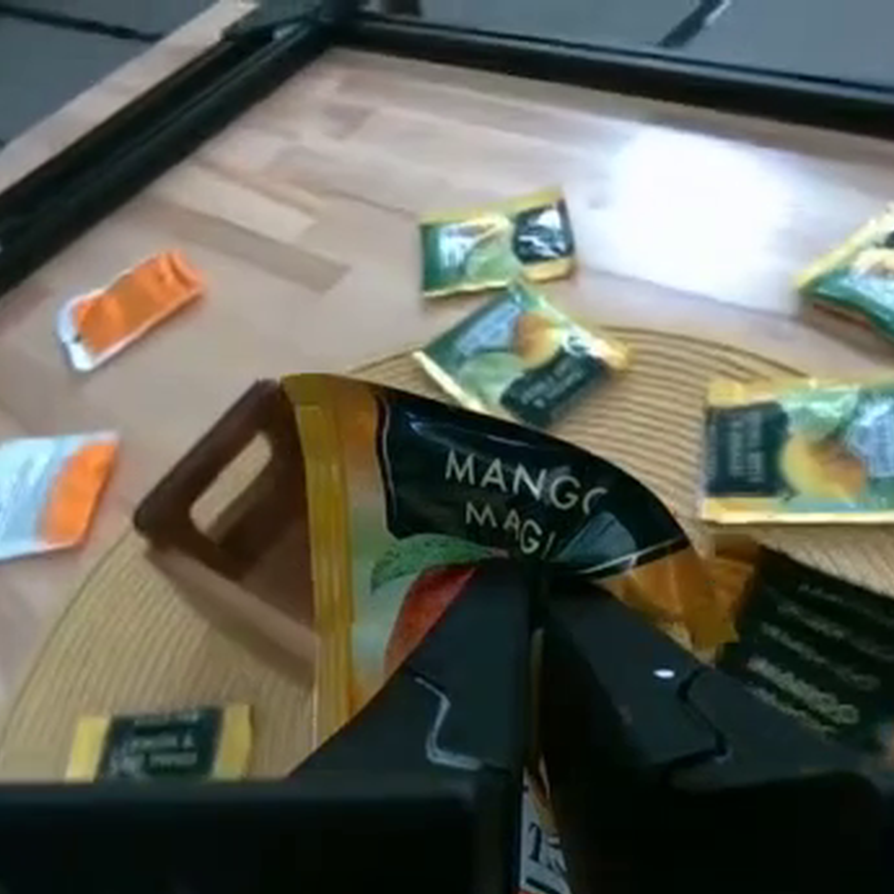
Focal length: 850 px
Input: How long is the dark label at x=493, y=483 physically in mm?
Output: 37mm
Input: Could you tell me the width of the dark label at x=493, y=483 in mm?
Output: 15mm
